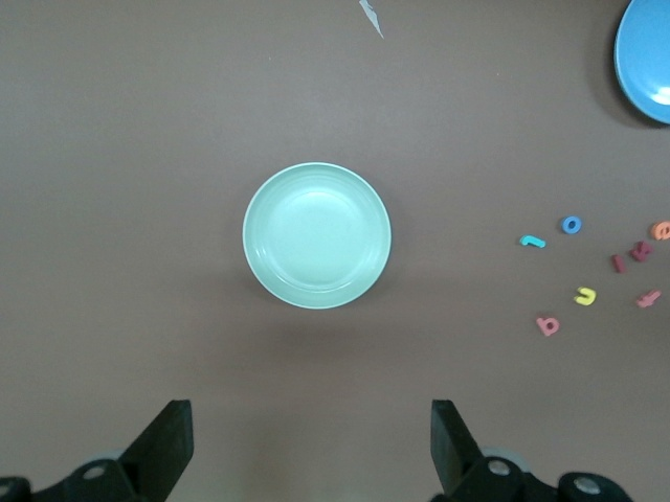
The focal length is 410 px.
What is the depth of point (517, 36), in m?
0.525
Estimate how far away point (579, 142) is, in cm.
55.0
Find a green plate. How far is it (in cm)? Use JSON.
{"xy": [317, 235], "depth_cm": 56.2}
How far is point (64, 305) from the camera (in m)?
0.577
